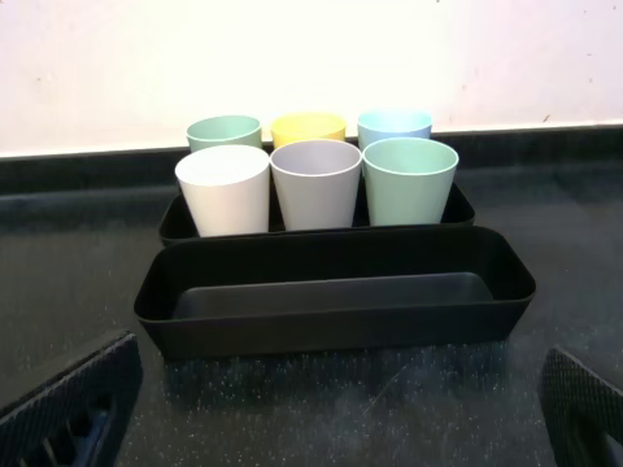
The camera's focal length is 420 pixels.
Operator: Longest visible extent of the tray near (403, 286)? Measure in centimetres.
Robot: 26.0 centimetres.
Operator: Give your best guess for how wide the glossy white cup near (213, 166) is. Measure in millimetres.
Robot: 64 millimetres.
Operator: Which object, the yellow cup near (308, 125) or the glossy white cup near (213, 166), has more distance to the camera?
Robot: The yellow cup.
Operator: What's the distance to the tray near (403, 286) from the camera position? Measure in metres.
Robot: 0.330 metres.
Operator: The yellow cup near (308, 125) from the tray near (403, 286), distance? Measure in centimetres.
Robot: 19.9 centimetres.
